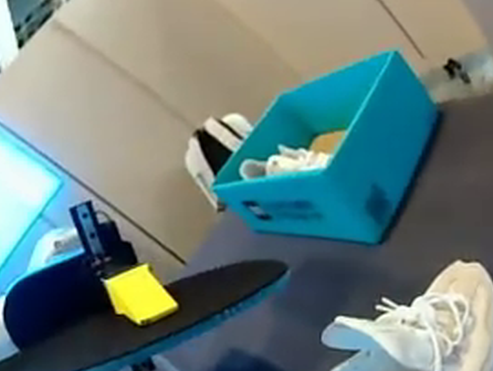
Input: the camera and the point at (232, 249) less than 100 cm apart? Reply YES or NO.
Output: YES.
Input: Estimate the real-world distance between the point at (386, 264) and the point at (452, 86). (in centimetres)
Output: The distance is about 218.4 cm.
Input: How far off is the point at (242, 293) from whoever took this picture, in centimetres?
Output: Maybe 17.5 cm.
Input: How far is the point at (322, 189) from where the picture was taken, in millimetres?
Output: That's 518 mm.
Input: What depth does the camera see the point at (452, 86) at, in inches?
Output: About 85.7 in.
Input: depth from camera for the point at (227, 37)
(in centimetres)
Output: It's roughly 235.0 cm from the lens.
